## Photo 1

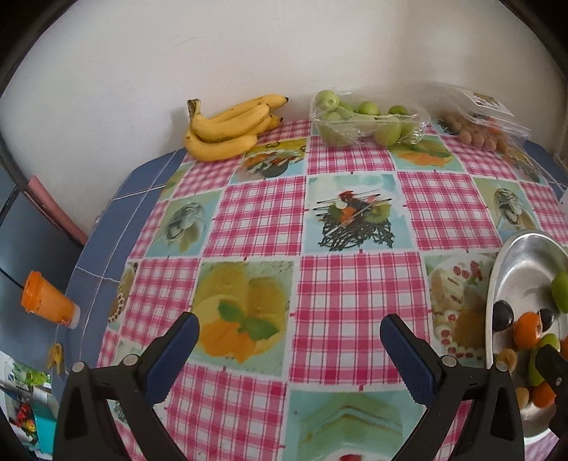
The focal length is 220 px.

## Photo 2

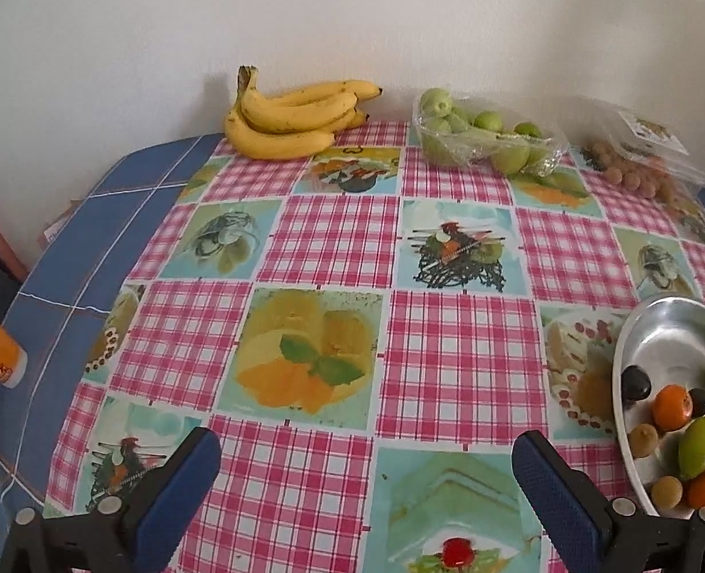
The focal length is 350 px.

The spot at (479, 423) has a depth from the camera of 21.2 cm.
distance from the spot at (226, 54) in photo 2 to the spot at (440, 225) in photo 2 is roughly 43.0 cm
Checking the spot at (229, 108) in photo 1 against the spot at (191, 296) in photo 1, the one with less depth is the spot at (191, 296) in photo 1.
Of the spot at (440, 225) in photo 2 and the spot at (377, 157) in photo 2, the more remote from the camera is the spot at (377, 157) in photo 2.
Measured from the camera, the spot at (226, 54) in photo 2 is 43.8 cm away.
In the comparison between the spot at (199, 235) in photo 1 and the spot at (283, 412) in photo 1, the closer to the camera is the spot at (283, 412) in photo 1.
